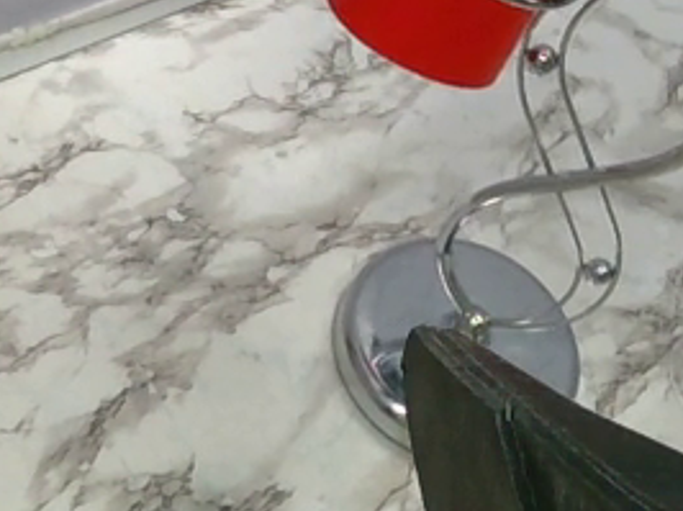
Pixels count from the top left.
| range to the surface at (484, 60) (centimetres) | 41.6 |
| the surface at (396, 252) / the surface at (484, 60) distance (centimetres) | 24.5 |
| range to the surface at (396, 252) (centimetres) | 64.7 |
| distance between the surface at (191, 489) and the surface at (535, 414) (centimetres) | 46.2 |
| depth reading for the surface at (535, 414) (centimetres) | 11.0 |
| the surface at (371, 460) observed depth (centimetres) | 58.7 |
